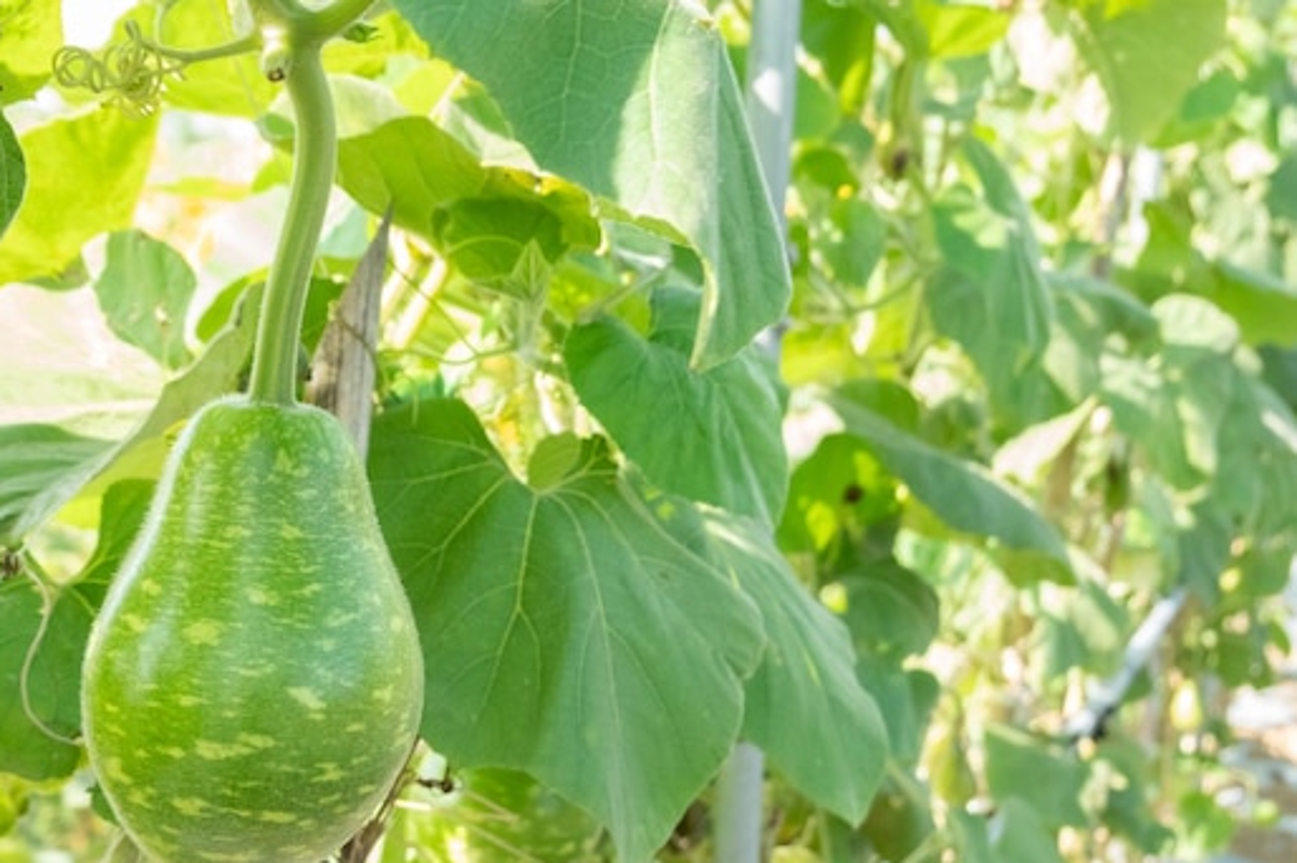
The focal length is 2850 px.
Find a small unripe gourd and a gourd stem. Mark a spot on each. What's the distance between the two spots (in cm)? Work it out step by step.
Small unripe gourd: at (251, 654), depth: about 78.6 cm
Gourd stem: at (296, 225), depth: about 79.9 cm
Difference in the image plane: about 12.0 cm
Depth difference = 79.9 - 78.6 = 1.3 cm
Straight-line distance = sqrt(difference in the image plane^2 + depth difference^2) = sqrt(12.0^2 + 1.3^2) = 12.1 cm
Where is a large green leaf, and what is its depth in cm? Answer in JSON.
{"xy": [563, 624], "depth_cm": 109.7}
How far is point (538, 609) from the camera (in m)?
1.102
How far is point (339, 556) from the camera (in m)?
0.807
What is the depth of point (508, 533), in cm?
111.2
